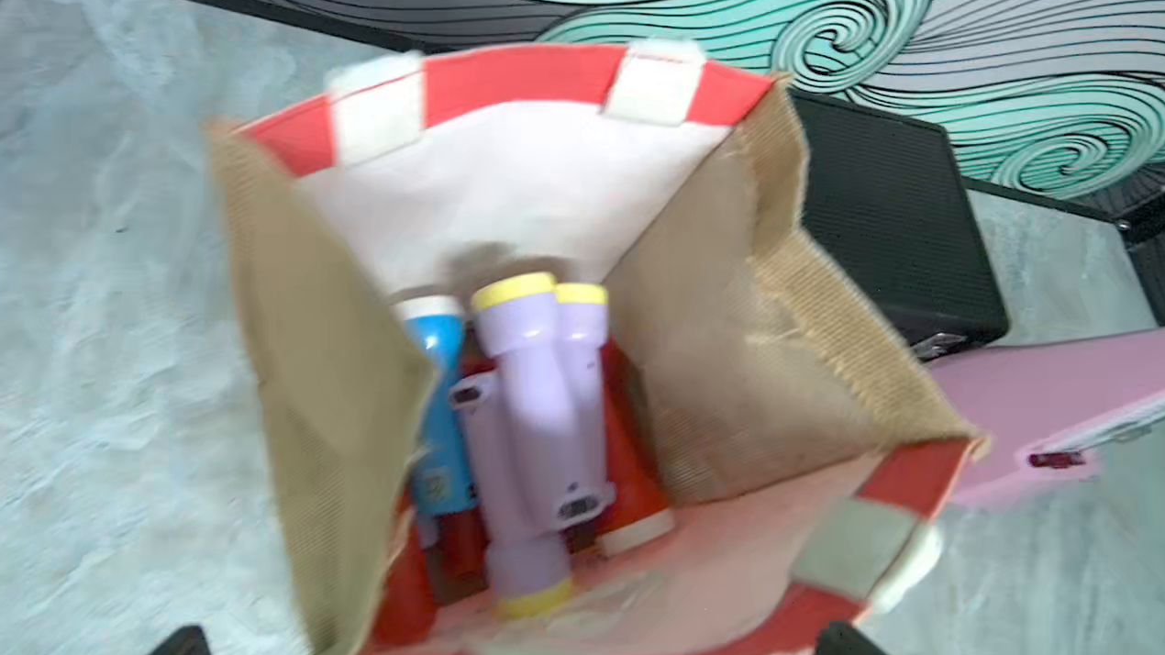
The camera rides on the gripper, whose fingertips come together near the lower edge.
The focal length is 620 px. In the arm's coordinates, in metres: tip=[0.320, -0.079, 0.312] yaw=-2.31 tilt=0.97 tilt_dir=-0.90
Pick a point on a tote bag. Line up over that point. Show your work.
Tote bag: pixel (735, 324)
Spot straight below the gripper: (391, 639)
Error right in the image: about 0.135 m
Error up in the image: about 0.119 m
Image right, in the arm's axes = (cos(yaw), sin(yaw)) = (cos(-2.31), sin(-2.31)) = (-0.674, -0.739)
Image up, in the arm's axes = (-sin(yaw), cos(yaw)) = (0.739, -0.674)
Move = error right * image right + error up * image up = 0.135 * (-0.674, -0.739) + 0.119 * (0.739, -0.674) = (-0.003, -0.180) m
Target = tip + move = (0.320, -0.079) + (-0.003, -0.180) = (0.317, -0.259) m
Distance to move = sqrt((-0.003)^2 + (-0.180)^2) = 0.180 m
Already lined up (within 0.02 m)? 0.180 >= 0.02, so no
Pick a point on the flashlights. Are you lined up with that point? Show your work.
Flashlights: pixel (526, 420)
Spot straight below the gripper: (391, 639)
Error right in the image: about 0.057 m
Error up in the image: about 0.096 m
Image right, in the arm's axes = (cos(yaw), sin(yaw)) = (cos(-2.31), sin(-2.31)) = (-0.674, -0.739)
Image up, in the arm's axes = (-sin(yaw), cos(yaw)) = (0.739, -0.674)
Move = error right * image right + error up * image up = 0.057 * (-0.674, -0.739) + 0.096 * (0.739, -0.674) = (0.033, -0.107) m
Target = tip + move = (0.320, -0.079) + (0.033, -0.107) = (0.353, -0.186) m
Distance to move = sqrt(0.033^2 + (-0.107)^2) = 0.112 m
Lined up (within 0.02 m)? 0.112 >= 0.02, so no
